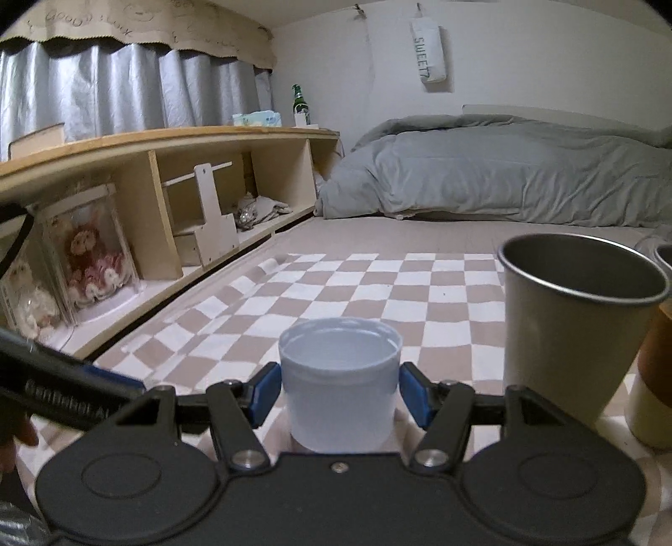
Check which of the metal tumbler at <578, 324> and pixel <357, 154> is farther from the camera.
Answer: pixel <357, 154>
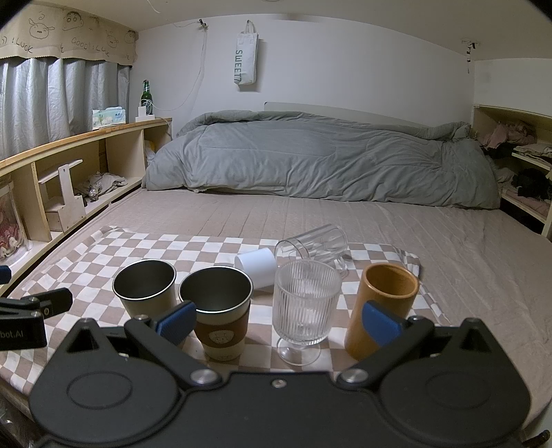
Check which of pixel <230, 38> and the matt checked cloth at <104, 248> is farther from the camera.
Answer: pixel <230, 38>
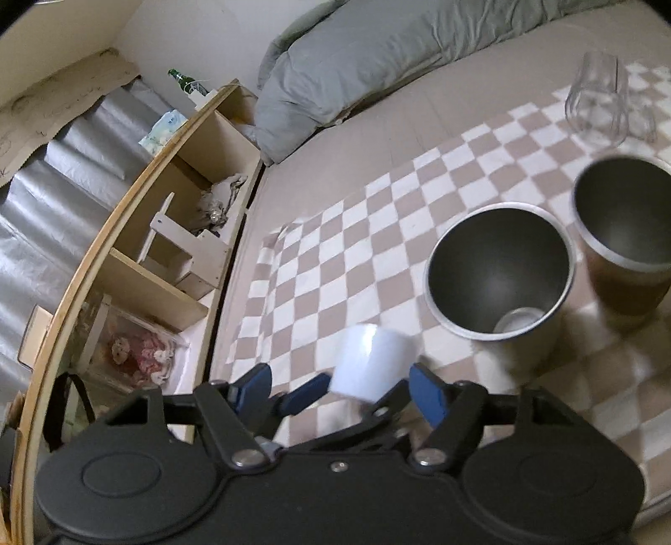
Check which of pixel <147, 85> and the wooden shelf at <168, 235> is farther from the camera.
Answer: pixel <147, 85>
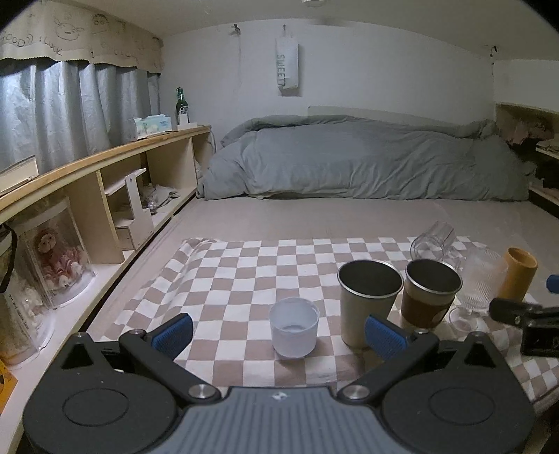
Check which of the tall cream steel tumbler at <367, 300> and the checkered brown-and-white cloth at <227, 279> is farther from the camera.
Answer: the checkered brown-and-white cloth
